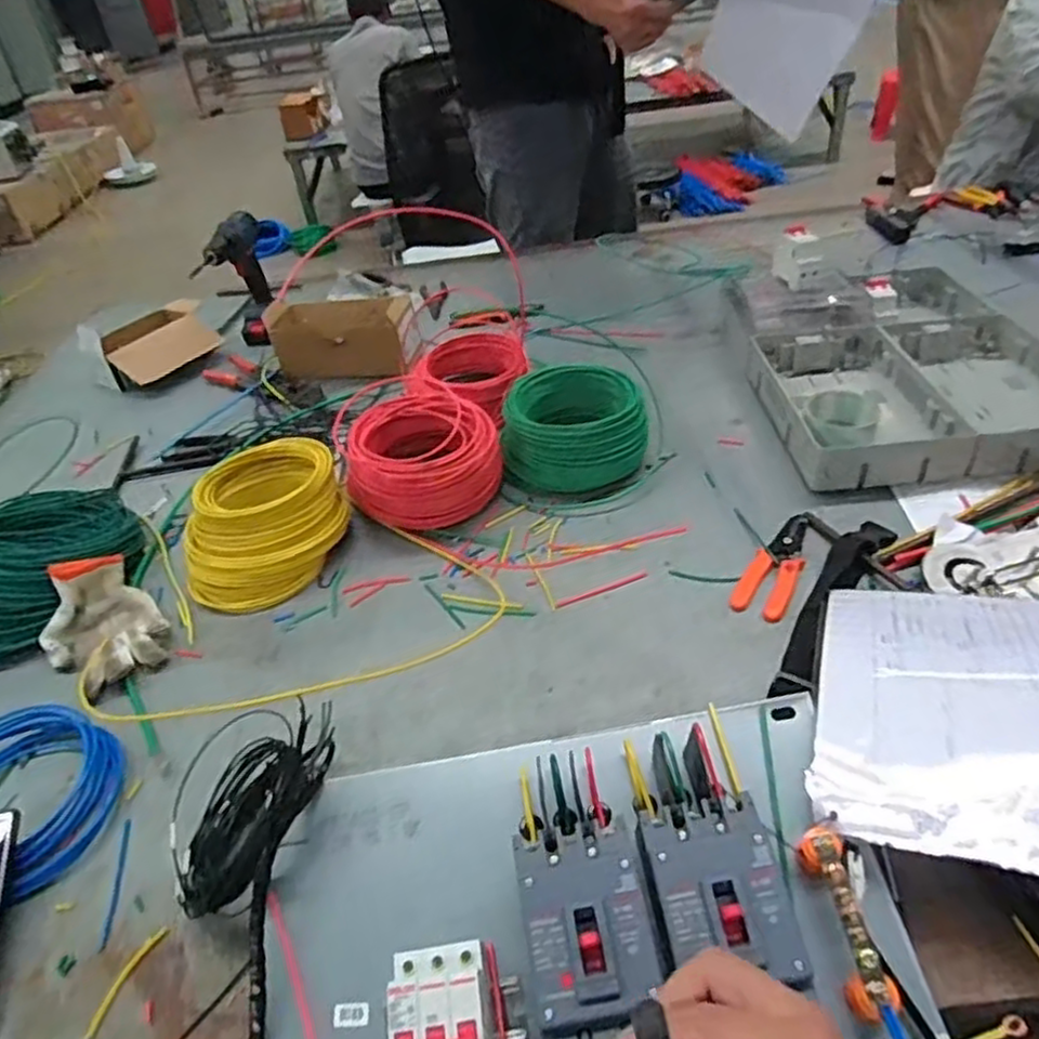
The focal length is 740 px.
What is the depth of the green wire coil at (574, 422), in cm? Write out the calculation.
Edges: (500, 432), (648, 432)
Physical size ≈ 18.4 cm
Apparent size = 648 − 500 = 148 px
Depth = focal length × physical size ÷ apparent size = 740 × 18.4 ÷ 148 = 92.0 cm
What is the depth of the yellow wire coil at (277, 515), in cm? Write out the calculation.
Edges: (267, 442), (266, 609)
Physical size ≈ 19.5 cm
Apparent size = √((267 − 266)² + (609 − 442)²) = 167 px
Depth = focal length × physical size ÷ apparent size = 740 × 19.5 ÷ 167 = 86.4 cm
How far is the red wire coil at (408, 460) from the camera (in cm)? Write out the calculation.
Edges: (342, 460), (503, 460)
Physical size ≈ 19.8 cm
Apparent size = 503 − 342 = 161 px
Depth = focal length × physical size ÷ apparent size = 740 × 19.8 ÷ 161 = 91.0 cm
